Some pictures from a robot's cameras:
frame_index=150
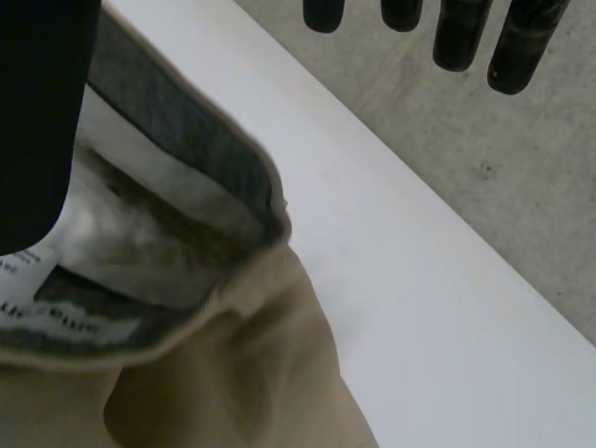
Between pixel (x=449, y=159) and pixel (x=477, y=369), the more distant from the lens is pixel (x=449, y=159).
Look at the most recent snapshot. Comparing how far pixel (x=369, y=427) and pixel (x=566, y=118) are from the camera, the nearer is pixel (x=369, y=427).
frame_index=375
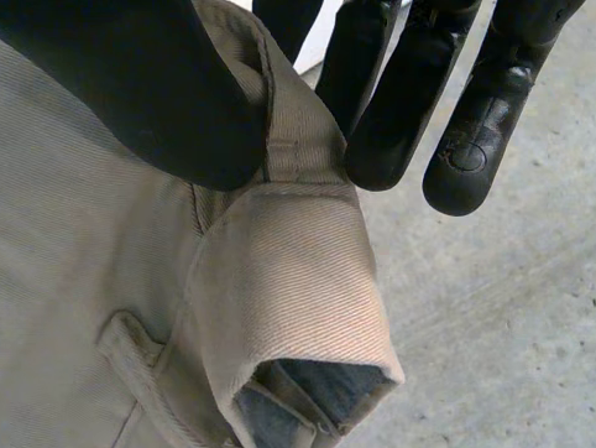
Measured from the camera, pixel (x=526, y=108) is 0.768 m away.
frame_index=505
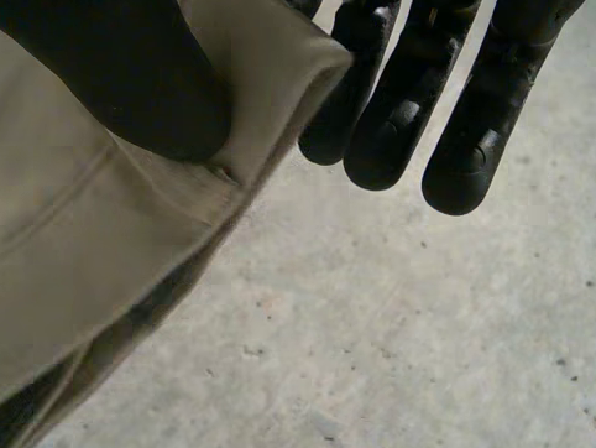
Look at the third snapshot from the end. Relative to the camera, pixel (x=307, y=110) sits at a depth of 0.650 m.
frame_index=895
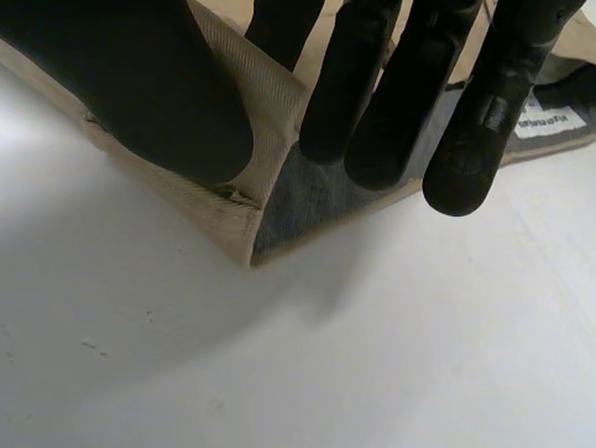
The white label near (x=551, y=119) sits 0.294 m from the camera.
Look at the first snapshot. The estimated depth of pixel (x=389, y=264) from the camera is 0.465 m.
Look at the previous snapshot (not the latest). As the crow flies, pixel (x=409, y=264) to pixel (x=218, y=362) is 0.284 m.
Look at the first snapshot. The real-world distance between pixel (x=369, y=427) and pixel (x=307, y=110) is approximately 0.452 m.
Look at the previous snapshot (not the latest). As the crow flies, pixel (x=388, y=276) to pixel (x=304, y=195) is 0.163 m.
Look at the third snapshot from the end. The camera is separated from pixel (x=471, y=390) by 0.657 m.
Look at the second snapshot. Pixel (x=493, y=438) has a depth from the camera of 0.627 m.
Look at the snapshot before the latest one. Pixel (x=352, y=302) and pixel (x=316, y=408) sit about 0.139 m from each other.
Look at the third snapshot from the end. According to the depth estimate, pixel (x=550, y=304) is 0.654 m from the camera.
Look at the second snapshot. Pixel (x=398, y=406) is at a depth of 0.690 m.
